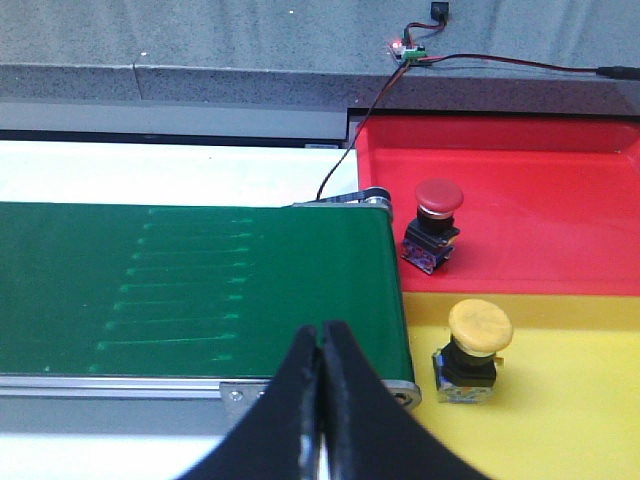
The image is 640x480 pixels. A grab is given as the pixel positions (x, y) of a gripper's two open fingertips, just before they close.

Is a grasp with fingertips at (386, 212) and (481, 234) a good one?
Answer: Yes

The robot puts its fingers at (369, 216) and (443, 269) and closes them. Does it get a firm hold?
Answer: No

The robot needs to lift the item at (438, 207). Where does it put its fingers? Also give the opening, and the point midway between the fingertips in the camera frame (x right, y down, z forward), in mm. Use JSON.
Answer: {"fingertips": [[397, 212], [470, 227]], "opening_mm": 60, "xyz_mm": [92, -8, 407]}

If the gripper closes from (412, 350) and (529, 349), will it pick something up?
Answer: Yes

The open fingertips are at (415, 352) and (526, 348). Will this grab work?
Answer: Yes

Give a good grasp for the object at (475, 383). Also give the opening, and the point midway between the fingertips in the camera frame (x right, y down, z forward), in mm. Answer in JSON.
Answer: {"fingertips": [[425, 350], [515, 349]], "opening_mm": 58, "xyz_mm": [95, 78, 318]}

